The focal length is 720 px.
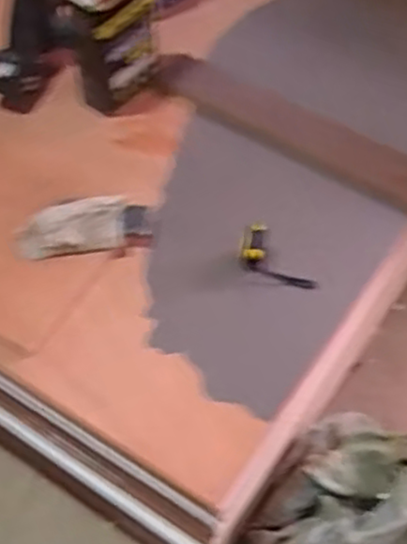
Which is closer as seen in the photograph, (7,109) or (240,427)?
(240,427)

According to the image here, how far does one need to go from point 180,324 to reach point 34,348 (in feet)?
0.807

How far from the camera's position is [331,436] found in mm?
1328

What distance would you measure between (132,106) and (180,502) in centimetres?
78.6

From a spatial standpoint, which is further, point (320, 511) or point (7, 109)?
point (7, 109)

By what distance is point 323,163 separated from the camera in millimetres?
1403

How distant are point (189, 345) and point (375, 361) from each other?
2.100ft

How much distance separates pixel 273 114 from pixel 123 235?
461mm

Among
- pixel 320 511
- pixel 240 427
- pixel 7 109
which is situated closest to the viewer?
pixel 240 427

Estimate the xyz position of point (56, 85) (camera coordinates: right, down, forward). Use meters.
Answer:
(-0.293, -0.364, 1.495)

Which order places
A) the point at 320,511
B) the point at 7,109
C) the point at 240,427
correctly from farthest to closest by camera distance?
the point at 7,109 → the point at 320,511 → the point at 240,427

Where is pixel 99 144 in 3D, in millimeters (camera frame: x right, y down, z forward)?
(-200, -239, 1431)

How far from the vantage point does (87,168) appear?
4.596ft

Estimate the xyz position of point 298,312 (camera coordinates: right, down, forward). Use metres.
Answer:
(0.160, 0.071, 1.221)

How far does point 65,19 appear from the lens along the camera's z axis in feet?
4.859

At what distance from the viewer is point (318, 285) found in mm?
1250

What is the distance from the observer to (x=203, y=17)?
5.641ft

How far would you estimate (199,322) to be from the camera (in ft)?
4.052

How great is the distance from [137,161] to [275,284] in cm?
37.5

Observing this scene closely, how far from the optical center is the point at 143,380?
1175 millimetres

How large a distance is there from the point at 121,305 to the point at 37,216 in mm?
215

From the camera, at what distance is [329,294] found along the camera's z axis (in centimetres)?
123.4
